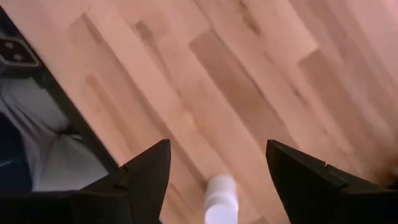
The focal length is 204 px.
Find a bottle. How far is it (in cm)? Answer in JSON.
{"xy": [221, 199], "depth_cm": 22.7}
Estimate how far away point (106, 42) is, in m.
0.27
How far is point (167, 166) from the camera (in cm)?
9.7
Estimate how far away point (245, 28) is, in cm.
25.4
